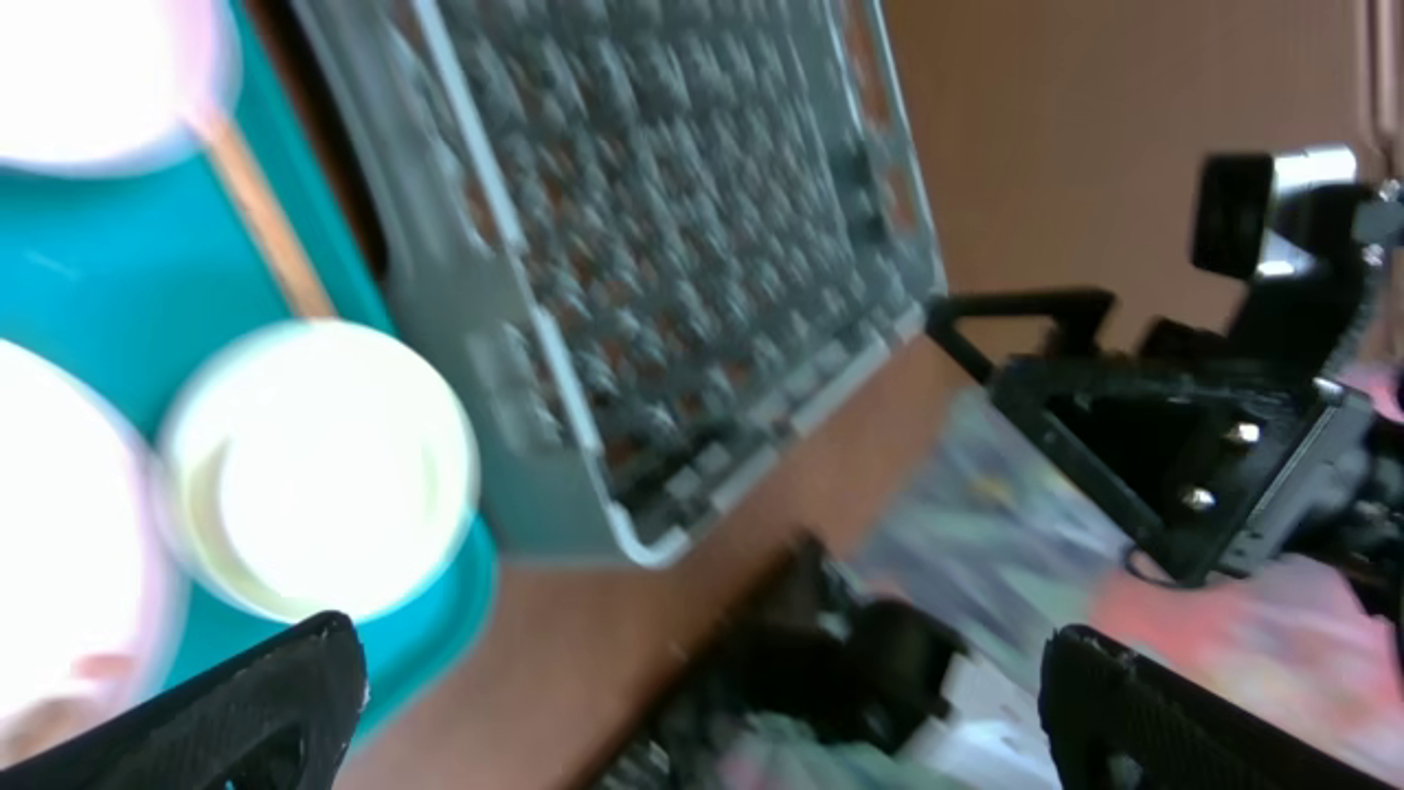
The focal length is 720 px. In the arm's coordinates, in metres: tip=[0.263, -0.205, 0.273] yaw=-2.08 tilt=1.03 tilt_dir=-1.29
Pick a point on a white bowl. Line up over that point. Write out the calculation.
White bowl: pixel (319, 446)
Where the gripper would land: (158, 574)
Offset right in the image ≈ 0.040 m
Offset up in the image ≈ 0.050 m
Image right, in the arm's axes = (cos(yaw), sin(yaw)) = (cos(-2.08), sin(-2.08)) = (-0.487, -0.873)
Image up, in the arm's axes = (-sin(yaw), cos(yaw)) = (0.873, -0.487)
Move = offset right * image right + offset up * image up = 0.040 * (-0.487, -0.873) + 0.050 * (0.873, -0.487) = (0.024, -0.059) m
Target = tip + move = (0.263, -0.205) + (0.024, -0.059) = (0.287, -0.264) m
Distance to move = sqrt(0.024^2 + (-0.059)^2) = 0.064 m
Lined up to begin with (within 0.02 m)? 0.064 >= 0.02, so no
